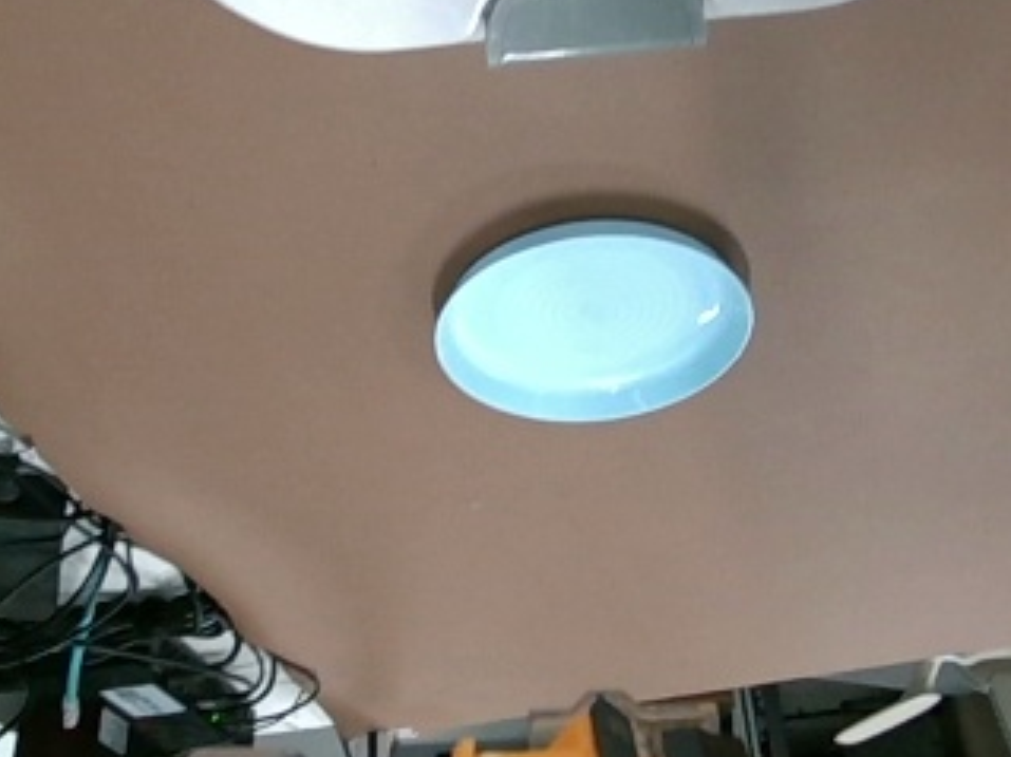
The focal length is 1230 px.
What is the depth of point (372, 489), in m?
0.895
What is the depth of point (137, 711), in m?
1.145
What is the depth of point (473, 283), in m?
0.685
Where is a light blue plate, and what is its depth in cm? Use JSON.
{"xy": [591, 321], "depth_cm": 73.2}
